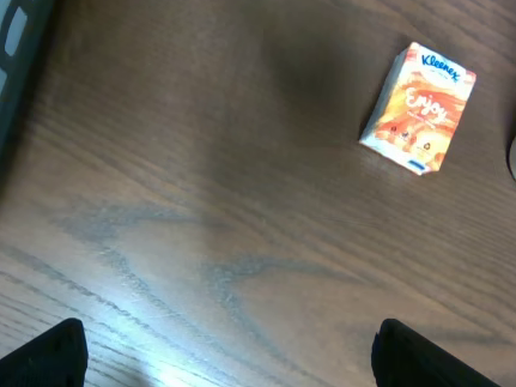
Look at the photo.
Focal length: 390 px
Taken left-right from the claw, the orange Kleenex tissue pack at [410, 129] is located 118 mm to the right.
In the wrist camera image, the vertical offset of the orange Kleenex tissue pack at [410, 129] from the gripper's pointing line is 5 mm up.
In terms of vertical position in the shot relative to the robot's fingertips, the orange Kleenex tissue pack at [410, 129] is further up.
